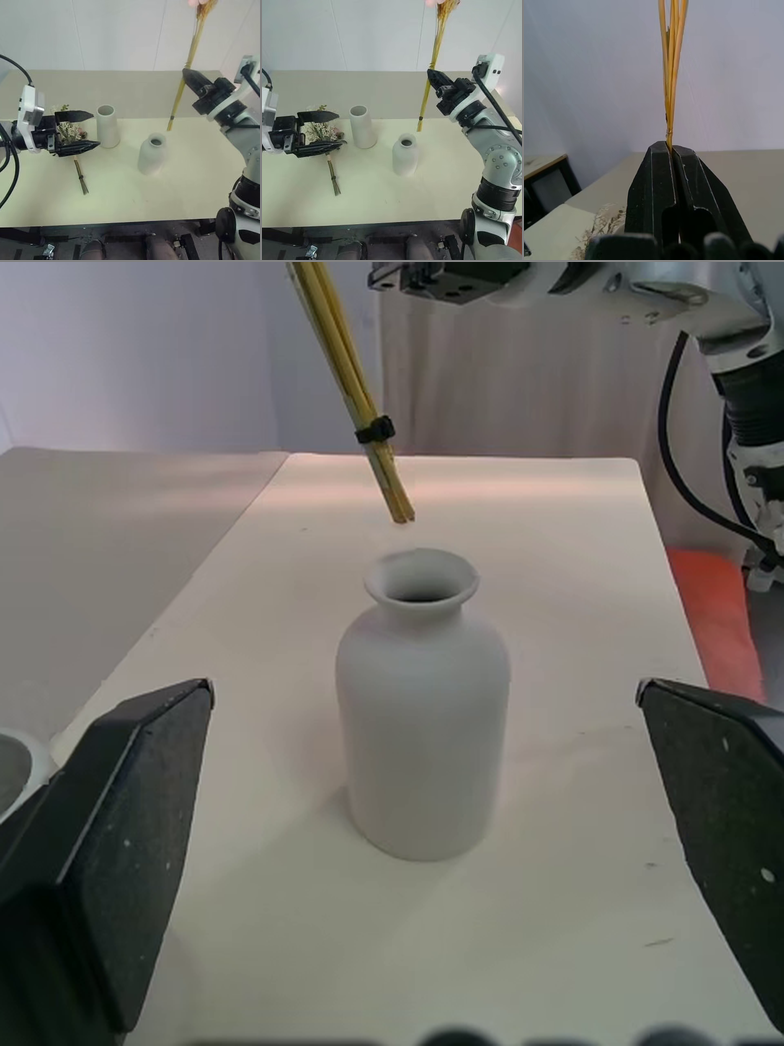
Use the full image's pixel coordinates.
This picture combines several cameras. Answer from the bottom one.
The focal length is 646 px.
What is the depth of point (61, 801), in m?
0.065
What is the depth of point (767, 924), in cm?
7.2
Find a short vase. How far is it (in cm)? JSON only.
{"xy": [422, 705], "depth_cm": 25.6}
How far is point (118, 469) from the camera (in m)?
0.794
